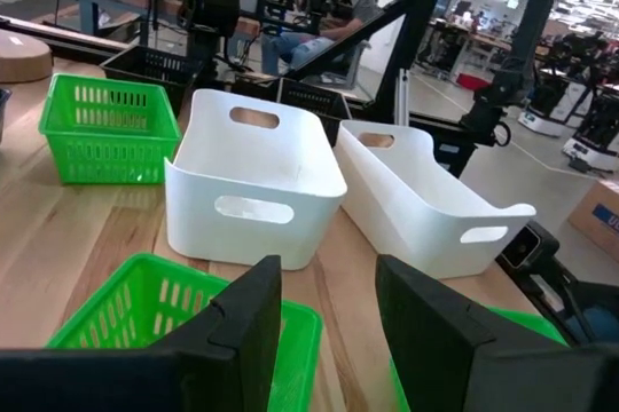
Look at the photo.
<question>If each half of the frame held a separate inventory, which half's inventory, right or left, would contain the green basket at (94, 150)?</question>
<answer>Left</answer>
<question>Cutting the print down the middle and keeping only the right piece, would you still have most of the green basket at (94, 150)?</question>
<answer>No</answer>
